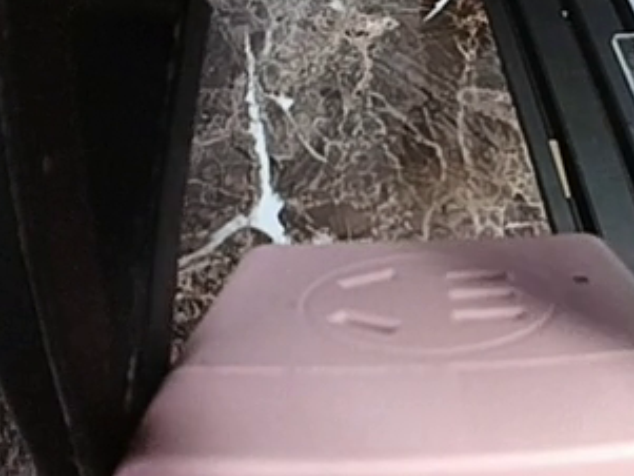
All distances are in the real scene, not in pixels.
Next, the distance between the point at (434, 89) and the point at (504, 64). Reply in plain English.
Roughly 3.8 cm.
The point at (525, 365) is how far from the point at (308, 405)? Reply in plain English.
That's roughly 2.1 cm.
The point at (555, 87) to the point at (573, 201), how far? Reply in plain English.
Straight line: 5.7 cm.
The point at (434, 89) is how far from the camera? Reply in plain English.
31.6 cm, roughly.
